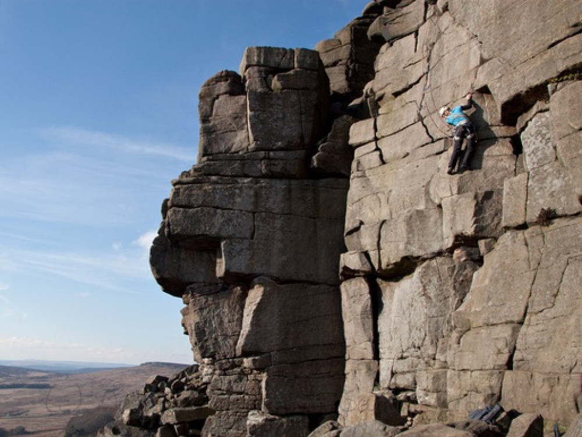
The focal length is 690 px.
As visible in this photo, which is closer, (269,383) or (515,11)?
(515,11)

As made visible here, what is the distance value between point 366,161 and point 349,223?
6.15 feet

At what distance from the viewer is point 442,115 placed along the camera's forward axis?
57.2 ft

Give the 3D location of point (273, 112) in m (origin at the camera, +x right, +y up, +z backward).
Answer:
(-0.52, 3.22, -21.17)

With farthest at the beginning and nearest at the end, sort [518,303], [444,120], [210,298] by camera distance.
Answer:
1. [210,298]
2. [444,120]
3. [518,303]

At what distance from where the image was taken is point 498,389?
1331cm

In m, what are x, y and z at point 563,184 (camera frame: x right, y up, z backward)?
(5.28, 0.65, -13.44)

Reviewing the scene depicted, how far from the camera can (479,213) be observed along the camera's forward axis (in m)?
15.6

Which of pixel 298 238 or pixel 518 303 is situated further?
pixel 298 238

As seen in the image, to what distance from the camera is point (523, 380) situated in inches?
503

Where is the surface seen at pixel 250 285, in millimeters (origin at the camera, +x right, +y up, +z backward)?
(-1190, -1977, -20406)

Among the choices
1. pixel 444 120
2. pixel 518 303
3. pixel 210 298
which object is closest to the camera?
pixel 518 303

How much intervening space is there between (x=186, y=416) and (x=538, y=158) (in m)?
12.3

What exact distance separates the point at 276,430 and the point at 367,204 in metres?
6.73

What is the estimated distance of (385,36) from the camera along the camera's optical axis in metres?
20.4

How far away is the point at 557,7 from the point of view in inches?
568

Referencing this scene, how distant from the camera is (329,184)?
21.0 m

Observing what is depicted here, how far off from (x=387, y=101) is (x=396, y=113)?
0.72 m

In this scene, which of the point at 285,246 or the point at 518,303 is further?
the point at 285,246

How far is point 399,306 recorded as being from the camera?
17781mm

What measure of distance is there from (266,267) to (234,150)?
377 cm

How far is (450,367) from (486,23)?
26.5ft

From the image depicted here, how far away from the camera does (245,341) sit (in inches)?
776
